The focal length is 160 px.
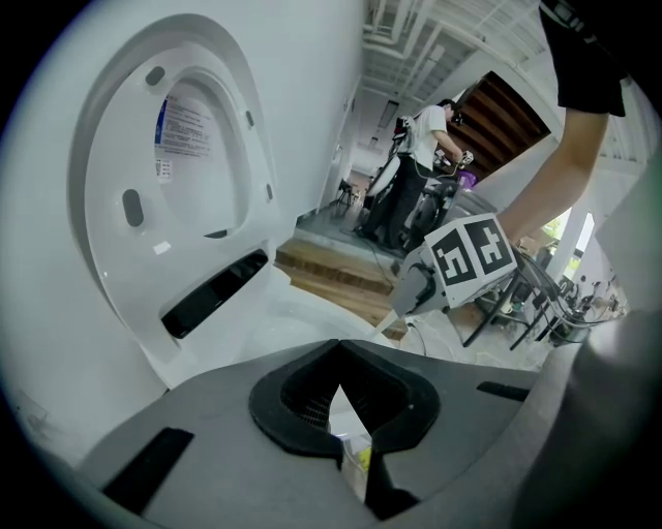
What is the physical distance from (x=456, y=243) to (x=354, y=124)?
3485 millimetres

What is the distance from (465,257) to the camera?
120 mm

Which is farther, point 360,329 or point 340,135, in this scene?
point 340,135

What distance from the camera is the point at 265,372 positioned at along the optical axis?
0.06m

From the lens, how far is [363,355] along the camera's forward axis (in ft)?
0.27

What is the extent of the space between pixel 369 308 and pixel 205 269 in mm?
967

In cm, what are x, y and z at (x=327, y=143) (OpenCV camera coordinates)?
(-9.3, -129.8, 144.3)

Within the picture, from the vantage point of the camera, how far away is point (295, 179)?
41.00 inches

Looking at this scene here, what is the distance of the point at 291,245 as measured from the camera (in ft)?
4.19

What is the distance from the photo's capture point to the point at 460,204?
1120 millimetres

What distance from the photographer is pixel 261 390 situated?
0.05 meters

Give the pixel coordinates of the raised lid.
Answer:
[198, 156]

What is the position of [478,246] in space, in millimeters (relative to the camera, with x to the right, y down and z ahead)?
(130, -15, 113)

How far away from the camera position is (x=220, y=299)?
24.3cm

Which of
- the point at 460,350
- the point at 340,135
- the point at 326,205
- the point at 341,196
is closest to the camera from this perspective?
the point at 460,350

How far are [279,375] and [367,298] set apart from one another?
3.618 feet

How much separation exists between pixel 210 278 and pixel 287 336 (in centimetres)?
32.3

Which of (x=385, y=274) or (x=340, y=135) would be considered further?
(x=340, y=135)
